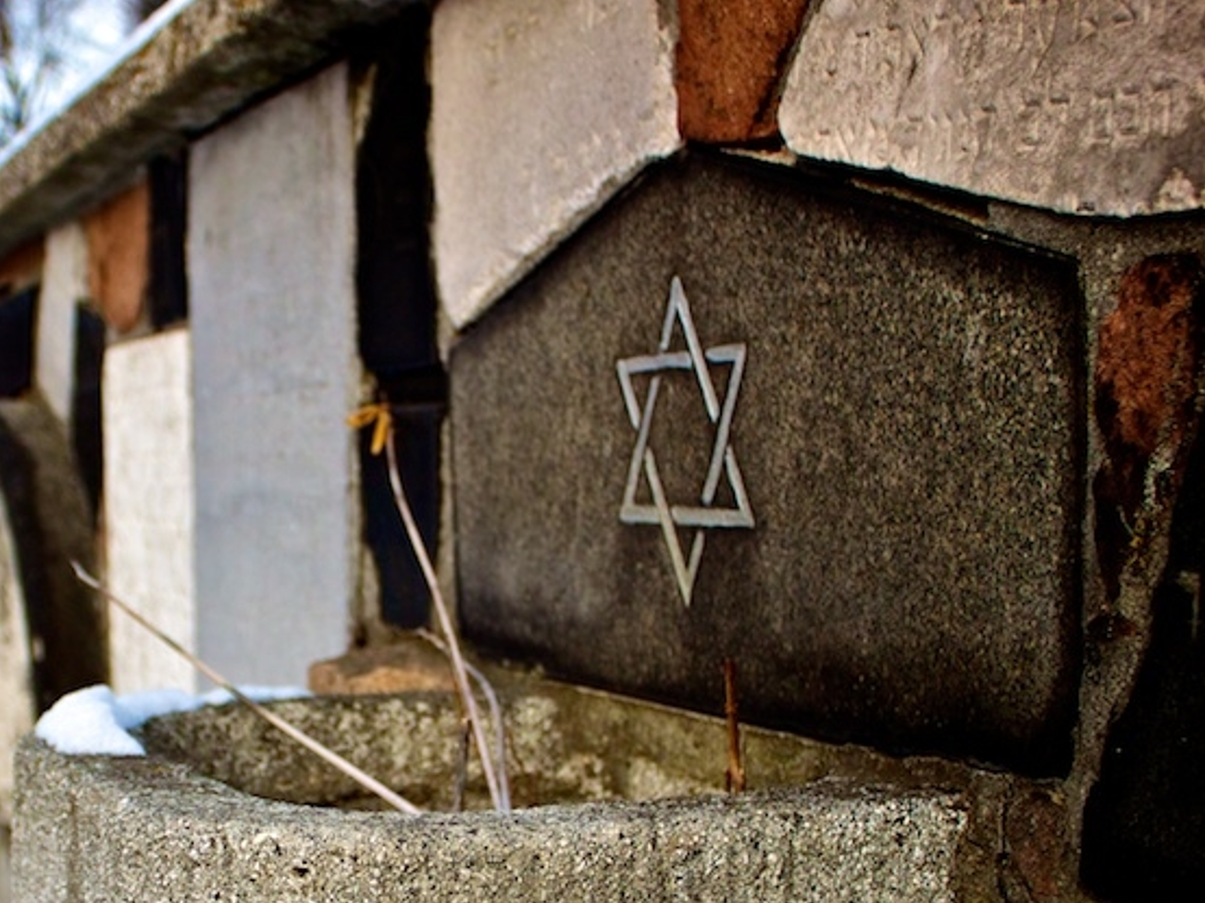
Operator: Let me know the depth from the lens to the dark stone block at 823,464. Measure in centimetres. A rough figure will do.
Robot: about 110cm
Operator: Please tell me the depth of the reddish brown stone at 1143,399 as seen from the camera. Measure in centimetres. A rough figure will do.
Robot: about 93cm
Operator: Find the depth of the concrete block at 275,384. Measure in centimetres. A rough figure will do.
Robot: about 179cm
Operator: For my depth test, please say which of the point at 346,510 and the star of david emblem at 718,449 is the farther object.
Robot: the point at 346,510
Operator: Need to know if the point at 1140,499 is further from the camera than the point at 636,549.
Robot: no
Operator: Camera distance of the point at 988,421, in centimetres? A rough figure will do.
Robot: about 100cm
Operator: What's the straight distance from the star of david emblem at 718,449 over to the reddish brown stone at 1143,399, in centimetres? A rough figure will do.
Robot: about 28cm
